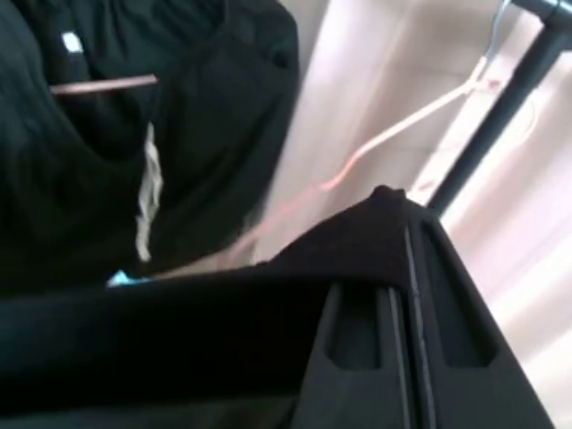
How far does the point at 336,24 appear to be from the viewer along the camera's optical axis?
0.584 m

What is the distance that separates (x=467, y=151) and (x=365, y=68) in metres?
0.268

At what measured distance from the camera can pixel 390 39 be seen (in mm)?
623

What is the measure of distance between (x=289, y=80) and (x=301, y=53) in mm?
47

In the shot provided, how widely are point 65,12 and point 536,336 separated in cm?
86.3

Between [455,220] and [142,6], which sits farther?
[455,220]

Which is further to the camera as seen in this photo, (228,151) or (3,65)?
(228,151)

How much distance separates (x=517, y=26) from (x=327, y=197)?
40.3cm

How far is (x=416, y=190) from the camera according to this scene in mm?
691

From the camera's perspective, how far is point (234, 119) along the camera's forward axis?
568 mm

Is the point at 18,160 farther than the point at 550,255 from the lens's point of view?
No

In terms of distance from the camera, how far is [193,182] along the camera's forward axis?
1.981 ft

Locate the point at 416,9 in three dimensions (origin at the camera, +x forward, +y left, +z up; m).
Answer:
(0.595, -0.161, 0.251)

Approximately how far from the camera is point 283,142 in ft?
2.251

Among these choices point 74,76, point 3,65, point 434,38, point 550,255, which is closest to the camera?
point 3,65

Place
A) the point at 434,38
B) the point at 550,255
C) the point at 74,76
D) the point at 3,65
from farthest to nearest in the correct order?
the point at 550,255
the point at 434,38
the point at 74,76
the point at 3,65

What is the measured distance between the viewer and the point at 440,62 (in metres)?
0.601

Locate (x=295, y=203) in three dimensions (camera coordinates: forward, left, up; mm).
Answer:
(808, -20, 16)

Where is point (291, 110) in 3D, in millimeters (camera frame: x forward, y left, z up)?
(649, -10, 134)

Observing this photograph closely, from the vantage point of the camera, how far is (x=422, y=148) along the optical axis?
2.139 feet

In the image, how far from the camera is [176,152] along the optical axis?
0.555 m

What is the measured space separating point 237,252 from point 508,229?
46.4cm

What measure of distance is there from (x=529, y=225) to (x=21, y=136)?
64.4 cm
